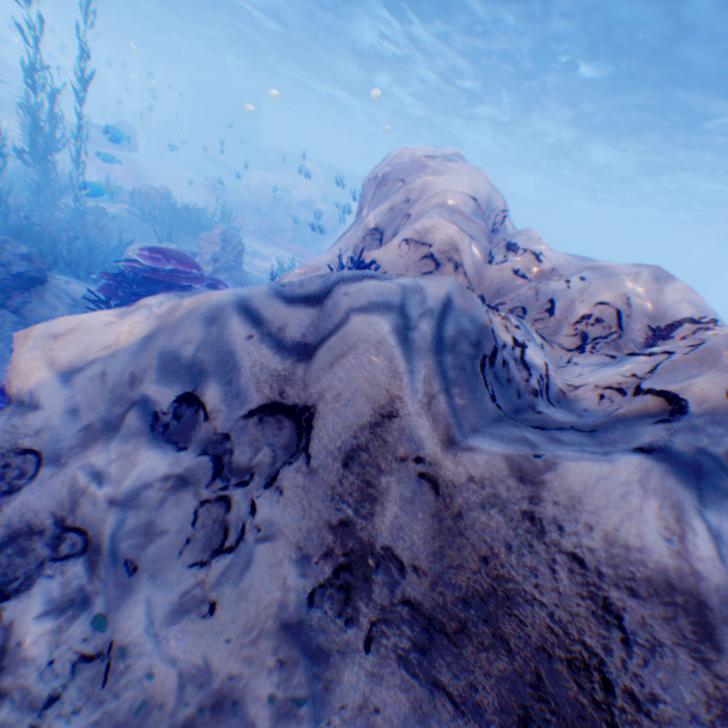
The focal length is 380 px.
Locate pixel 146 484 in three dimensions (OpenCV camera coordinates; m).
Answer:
(-1.54, 0.85, 2.70)

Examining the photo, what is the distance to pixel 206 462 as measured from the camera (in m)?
2.71

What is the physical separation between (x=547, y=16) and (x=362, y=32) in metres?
11.2

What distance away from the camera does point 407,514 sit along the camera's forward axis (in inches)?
88.8

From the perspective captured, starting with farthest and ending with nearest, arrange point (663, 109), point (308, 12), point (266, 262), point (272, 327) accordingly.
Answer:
1. point (308, 12)
2. point (663, 109)
3. point (266, 262)
4. point (272, 327)

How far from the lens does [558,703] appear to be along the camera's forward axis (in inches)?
69.4

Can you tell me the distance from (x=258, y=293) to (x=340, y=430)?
140cm

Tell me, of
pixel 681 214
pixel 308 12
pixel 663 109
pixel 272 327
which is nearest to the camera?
pixel 272 327

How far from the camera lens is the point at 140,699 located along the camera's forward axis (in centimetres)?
198

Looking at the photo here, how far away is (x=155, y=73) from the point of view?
59589mm

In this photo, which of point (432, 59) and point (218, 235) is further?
point (432, 59)

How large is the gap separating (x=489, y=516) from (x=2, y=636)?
112 inches

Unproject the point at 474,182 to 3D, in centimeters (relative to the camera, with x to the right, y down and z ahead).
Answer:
(176, -289, 611)

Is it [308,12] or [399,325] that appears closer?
[399,325]

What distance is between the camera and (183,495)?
262cm

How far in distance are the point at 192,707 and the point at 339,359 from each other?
6.55 feet

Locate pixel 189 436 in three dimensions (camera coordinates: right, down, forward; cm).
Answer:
(-135, 56, 295)

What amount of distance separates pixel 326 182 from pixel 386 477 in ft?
115

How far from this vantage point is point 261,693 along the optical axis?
1.98m

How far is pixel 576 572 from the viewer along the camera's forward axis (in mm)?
1810

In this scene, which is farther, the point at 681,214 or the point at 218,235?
the point at 681,214

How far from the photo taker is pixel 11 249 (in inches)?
266

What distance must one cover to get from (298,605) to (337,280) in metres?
2.09
